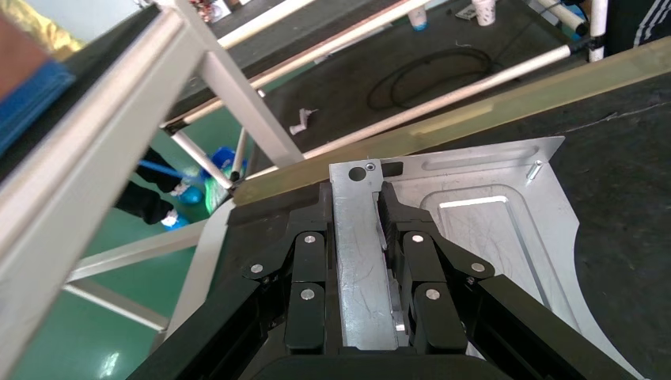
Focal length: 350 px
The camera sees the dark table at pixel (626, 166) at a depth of 23.3 cm.
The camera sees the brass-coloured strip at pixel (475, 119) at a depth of 31.9 cm.
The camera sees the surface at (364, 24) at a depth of 72.3 cm.
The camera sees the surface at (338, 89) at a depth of 126.3 cm.
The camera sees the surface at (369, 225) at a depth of 15.2 cm.
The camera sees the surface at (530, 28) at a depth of 99.0 cm.
